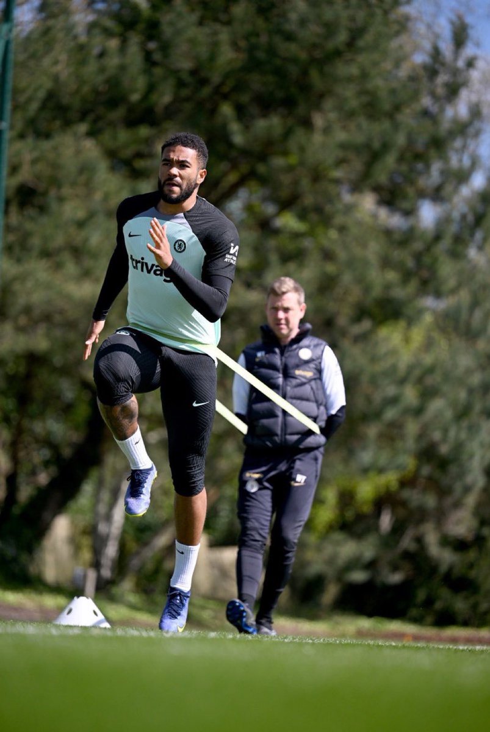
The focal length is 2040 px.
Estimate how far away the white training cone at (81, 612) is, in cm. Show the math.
Opposite edges: (53, 622), (110, 625)
True size ≈ 28.7 cm
Size in pixels = sqrt((110 - 53)^2 + (625 - 622)^2) = 57 px
Distance from the camera = focal length * true size / size in pixels = 2040 * 28.7 / 57 = 1027.2 cm
